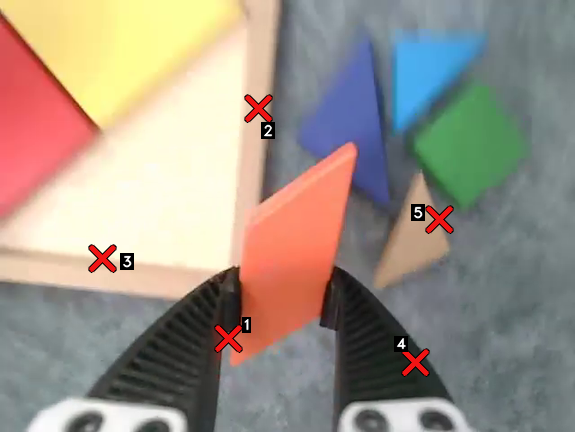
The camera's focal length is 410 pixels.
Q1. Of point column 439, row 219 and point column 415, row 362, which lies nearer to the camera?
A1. point column 415, row 362

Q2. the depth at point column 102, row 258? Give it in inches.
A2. 6.6 inches

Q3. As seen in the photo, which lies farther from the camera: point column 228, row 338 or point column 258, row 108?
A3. point column 228, row 338

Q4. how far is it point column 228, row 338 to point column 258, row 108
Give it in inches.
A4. 3.9 inches

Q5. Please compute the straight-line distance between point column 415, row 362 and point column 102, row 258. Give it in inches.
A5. 5.2 inches

